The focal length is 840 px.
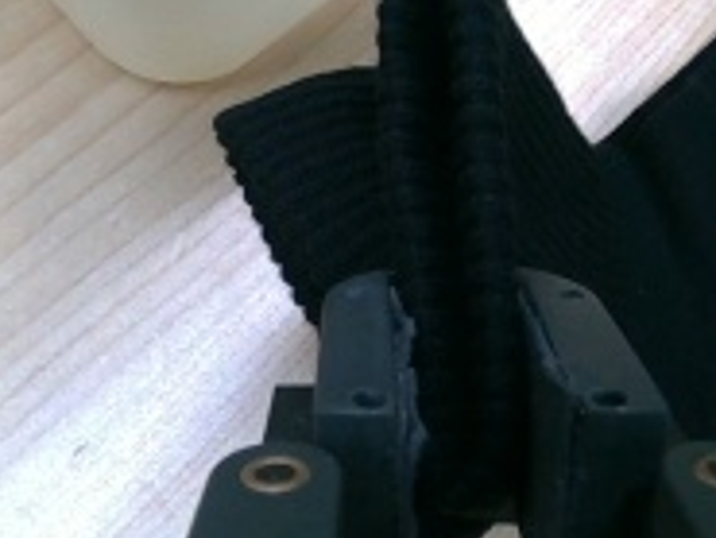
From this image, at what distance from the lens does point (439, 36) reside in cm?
10.7

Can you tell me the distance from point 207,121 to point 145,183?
0.021 m

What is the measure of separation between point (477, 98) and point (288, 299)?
3.93 inches

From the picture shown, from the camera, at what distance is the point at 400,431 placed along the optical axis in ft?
0.257

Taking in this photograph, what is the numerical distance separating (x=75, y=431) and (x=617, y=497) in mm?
133

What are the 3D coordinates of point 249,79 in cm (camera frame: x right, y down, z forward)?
(-2.6, -4.6, 20.5)

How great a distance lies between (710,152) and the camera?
7.92 inches

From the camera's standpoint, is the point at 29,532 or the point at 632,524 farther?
the point at 29,532

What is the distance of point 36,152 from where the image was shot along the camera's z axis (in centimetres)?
19.6

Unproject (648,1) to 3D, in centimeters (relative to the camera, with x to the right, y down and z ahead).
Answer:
(7.5, -6.9, 21.9)

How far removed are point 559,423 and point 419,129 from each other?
4.1 centimetres

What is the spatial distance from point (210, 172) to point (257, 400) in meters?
0.055

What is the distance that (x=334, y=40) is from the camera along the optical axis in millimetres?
210

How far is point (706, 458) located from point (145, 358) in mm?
136

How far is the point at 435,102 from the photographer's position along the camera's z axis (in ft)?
0.346

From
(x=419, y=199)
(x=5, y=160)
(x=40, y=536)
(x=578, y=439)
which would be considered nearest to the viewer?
(x=578, y=439)

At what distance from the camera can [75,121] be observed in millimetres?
199

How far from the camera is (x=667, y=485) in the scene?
71 mm

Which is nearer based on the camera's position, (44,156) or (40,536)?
(40,536)

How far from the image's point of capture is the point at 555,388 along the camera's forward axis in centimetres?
8.1

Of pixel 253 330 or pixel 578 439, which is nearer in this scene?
pixel 578 439

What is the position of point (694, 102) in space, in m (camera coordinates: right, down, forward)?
(0.082, -0.041, 0.205)

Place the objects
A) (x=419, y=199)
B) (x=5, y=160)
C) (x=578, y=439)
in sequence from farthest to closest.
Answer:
(x=5, y=160)
(x=419, y=199)
(x=578, y=439)
